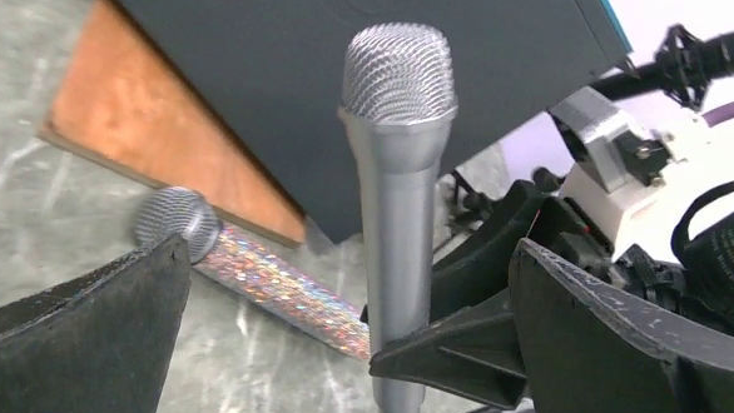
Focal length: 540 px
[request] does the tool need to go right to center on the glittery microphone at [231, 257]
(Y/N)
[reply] N
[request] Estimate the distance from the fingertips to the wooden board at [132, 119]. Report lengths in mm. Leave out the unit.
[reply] 293
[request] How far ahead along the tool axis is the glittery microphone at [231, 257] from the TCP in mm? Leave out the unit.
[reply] 116
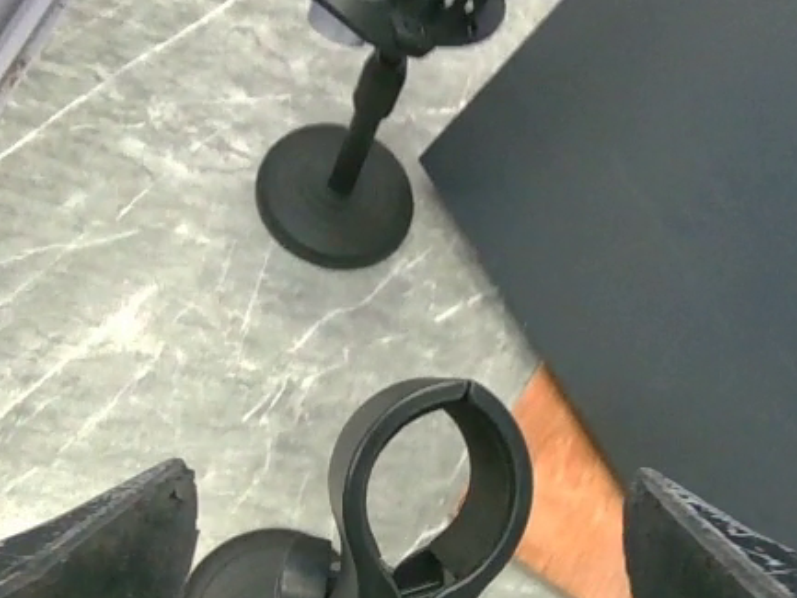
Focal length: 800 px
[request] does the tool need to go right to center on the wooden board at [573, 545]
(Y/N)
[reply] Y
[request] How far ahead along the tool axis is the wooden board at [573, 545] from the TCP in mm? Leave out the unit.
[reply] 167
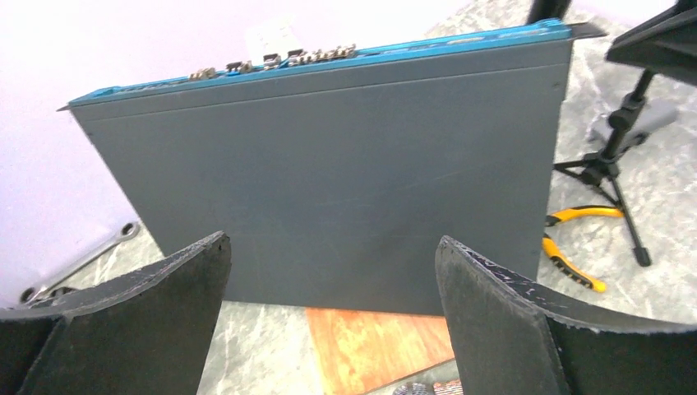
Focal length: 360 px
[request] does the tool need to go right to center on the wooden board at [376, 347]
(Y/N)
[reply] Y
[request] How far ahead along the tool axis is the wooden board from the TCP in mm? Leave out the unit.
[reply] 49
